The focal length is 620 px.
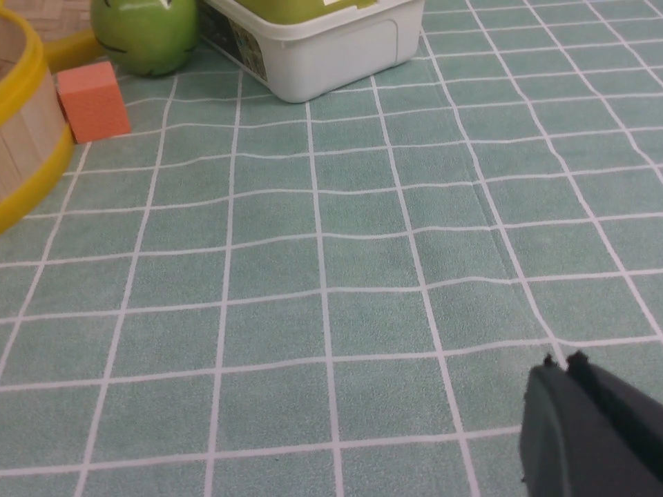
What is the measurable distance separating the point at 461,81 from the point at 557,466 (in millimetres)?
389

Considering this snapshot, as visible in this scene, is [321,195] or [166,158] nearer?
[321,195]

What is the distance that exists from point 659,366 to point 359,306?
0.416ft

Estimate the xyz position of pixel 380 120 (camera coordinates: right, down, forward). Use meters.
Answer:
(0.032, -0.083, 0.409)

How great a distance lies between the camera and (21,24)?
0.39 metres

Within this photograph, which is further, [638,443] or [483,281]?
[483,281]

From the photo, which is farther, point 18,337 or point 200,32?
point 200,32

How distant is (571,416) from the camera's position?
92 mm

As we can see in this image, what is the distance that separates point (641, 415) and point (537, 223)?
24.8cm

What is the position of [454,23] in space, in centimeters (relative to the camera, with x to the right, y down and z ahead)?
(9.8, -17.9, 50.6)

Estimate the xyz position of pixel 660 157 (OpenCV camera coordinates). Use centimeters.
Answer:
(18.8, -5.2, 36.5)

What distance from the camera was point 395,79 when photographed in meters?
0.45

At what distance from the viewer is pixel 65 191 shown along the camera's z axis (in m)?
0.37

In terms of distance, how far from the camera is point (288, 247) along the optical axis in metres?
0.32

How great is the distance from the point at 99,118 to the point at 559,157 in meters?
0.28

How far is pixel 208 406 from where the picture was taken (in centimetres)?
25.5

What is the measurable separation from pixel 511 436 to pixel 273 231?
15.9cm

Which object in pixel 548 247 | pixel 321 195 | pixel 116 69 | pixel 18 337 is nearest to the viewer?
pixel 18 337

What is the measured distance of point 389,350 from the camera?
27.2 centimetres

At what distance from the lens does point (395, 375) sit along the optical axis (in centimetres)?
26.1

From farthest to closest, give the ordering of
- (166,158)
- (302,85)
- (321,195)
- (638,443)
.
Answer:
(302,85), (166,158), (321,195), (638,443)

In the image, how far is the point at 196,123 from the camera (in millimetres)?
416

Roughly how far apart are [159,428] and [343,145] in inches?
8.27
